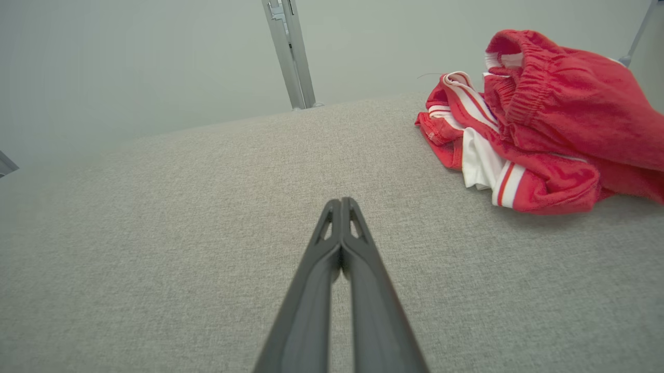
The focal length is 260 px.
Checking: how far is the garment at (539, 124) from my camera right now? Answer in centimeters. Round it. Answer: 17 cm.
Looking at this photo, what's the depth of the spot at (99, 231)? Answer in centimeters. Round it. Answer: Estimated at 25 cm.
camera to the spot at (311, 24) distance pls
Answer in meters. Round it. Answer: It's 0.61 m away.
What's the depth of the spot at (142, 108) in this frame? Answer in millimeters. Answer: Estimated at 687 mm.
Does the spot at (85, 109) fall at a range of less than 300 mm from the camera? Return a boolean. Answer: False
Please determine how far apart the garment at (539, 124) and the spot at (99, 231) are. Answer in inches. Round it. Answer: The distance is about 16 in.
